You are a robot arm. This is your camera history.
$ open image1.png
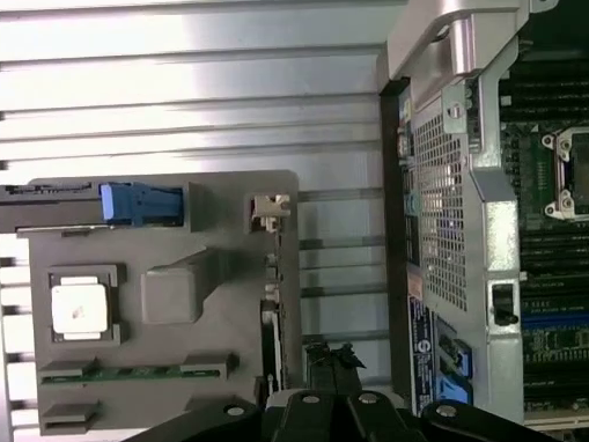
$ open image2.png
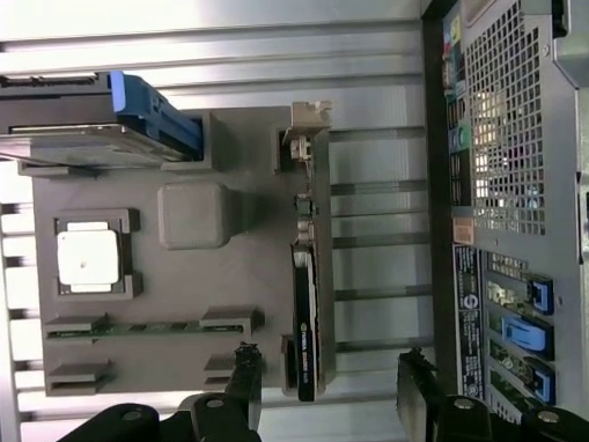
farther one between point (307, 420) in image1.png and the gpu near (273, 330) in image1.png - the gpu near (273, 330) in image1.png
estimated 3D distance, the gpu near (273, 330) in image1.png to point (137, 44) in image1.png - 10.1 inches
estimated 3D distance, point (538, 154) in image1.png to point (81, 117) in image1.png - 14.6 inches
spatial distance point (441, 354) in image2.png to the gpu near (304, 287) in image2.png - 5.3 inches
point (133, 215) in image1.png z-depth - 9.0 inches
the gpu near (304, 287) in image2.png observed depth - 10.2 inches
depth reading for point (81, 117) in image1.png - 14.9 inches
